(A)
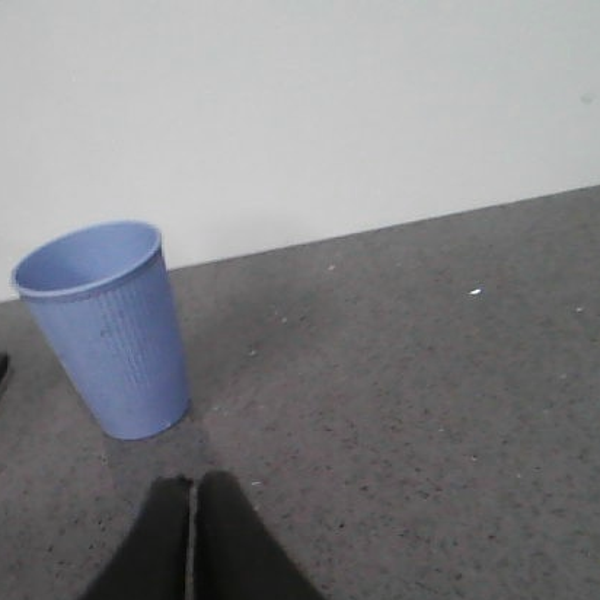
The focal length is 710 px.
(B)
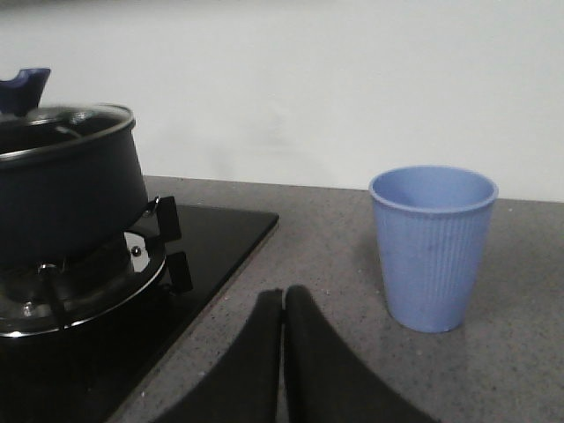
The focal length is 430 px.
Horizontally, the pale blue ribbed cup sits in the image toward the right.
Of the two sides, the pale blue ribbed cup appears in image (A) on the left.
